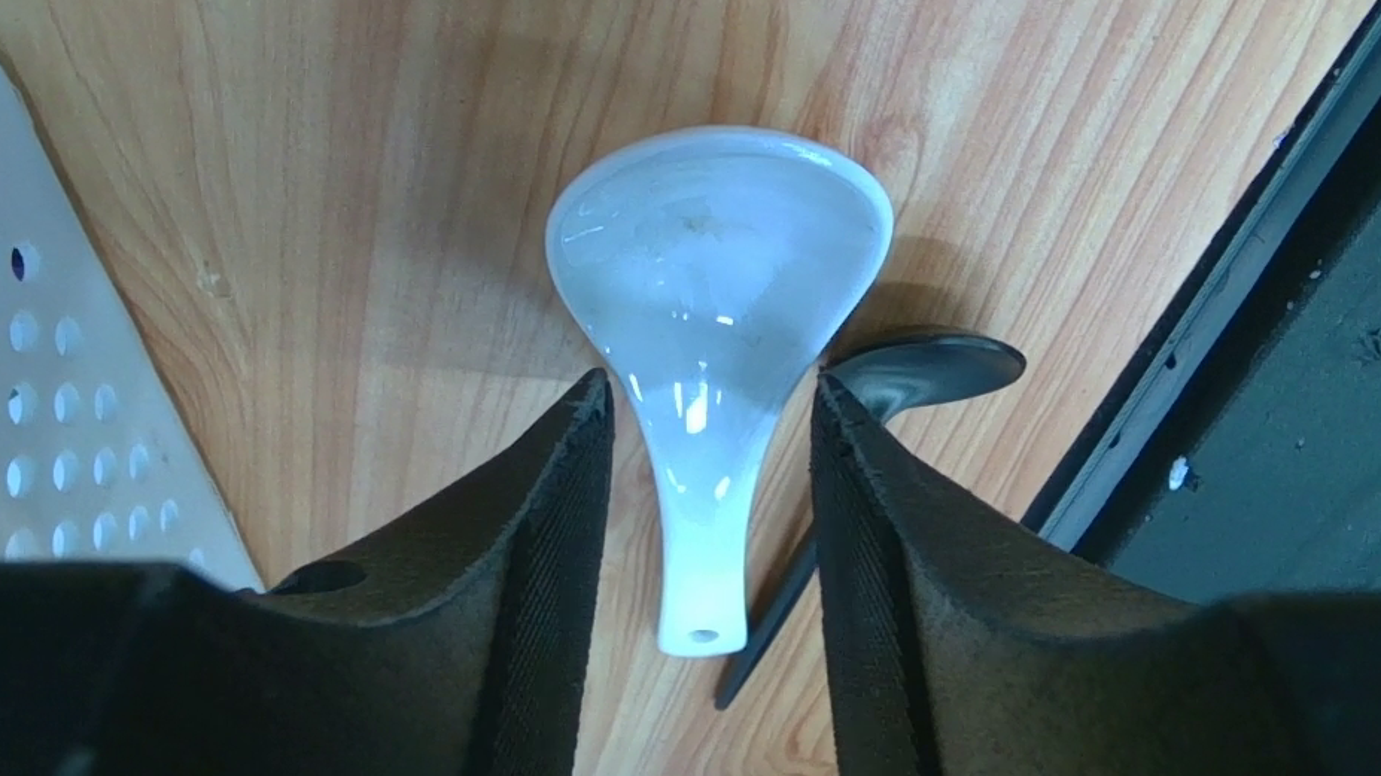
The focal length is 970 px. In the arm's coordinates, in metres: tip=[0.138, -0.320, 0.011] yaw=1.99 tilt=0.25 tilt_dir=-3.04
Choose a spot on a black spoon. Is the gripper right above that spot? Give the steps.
Black spoon: at (916, 367)
Spot straight below the gripper: (710, 400)
Offset right in the image ~ 0.033 m
Offset up in the image ~ 0.002 m
Image right, in the arm's axes = (cos(yaw), sin(yaw)) = (cos(1.99), sin(1.99)) = (-0.407, 0.913)
Image up, in the arm's axes = (-sin(yaw), cos(yaw)) = (-0.913, -0.407)
Move = offset right * image right + offset up * image up = 0.033 * (-0.407, 0.913) + 0.002 * (-0.913, -0.407) = (-0.015, 0.029) m
Target = tip + move = (0.138, -0.320) + (-0.015, 0.029) = (0.123, -0.291) m
Length of the move = sqrt((-0.015)**2 + 0.029**2) = 0.033 m
Lined up (within 0.02 m)? 0.033 >= 0.02, so no
